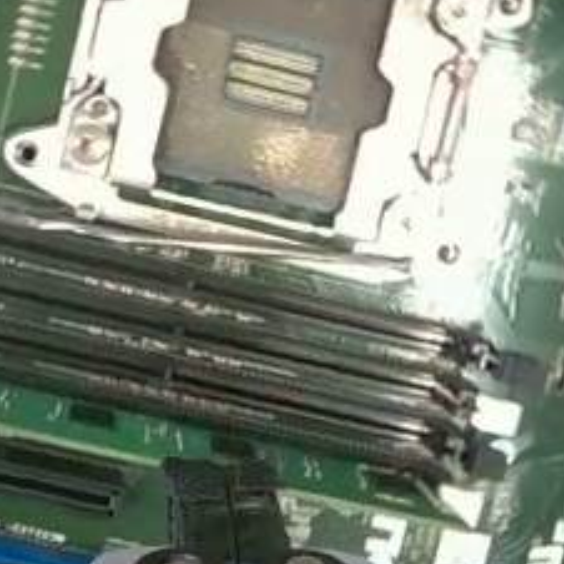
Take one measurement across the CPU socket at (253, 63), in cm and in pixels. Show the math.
Actual size ≈ 8.3 cm
Edges: (80, 29), (465, 106)
Apparent size = √((465 − 80)² + (106 − 29)²) = 393 px
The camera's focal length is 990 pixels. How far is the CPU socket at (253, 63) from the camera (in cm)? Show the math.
Distance = focal length × actual size ÷ apparent size = 990 × 8.3 ÷ 393 = 20.9 cm
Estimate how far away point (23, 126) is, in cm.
21.1
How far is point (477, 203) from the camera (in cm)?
21.6
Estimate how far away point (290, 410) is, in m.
0.21
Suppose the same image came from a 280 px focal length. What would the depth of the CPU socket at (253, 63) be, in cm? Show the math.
Distance = focal length × actual size ÷ apparent size = 280 × 8.3 ÷ 393 = 5.9 cm
